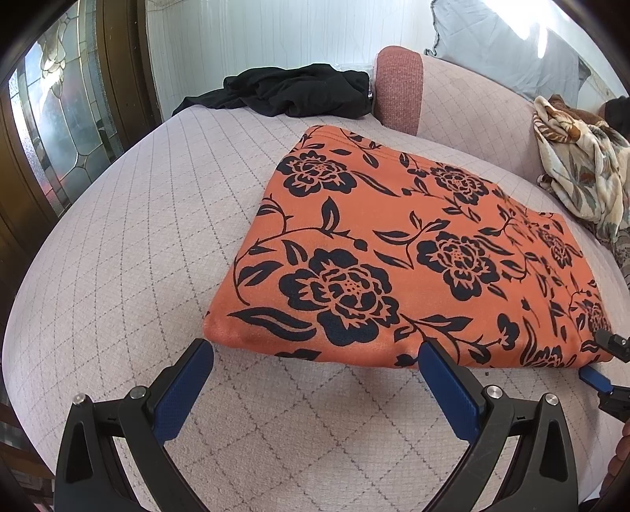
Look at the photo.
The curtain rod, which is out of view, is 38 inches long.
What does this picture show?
It shows a gripper with blue-padded jaws in front of an orange and black floral cloth lying on a pale quilted seat or bed.
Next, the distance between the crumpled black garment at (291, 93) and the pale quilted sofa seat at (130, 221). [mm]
Approx. 361 millimetres
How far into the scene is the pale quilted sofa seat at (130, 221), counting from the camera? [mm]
Approx. 231 millimetres
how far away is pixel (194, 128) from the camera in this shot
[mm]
Approx. 392 millimetres
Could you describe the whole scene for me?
An orange cloth with black flowers lies folded on a pale quilted surface, with dark gripper jaws with blue pads reaching in from the bottom. Behind it are a crumpled black cloth, a pinkish cushioned backrest and a heap of patterned fabric. A leaded glass panel in a dark frame stands on the left.
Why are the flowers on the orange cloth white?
The flowers on the orange cloth are black, not white.
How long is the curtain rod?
38 inches
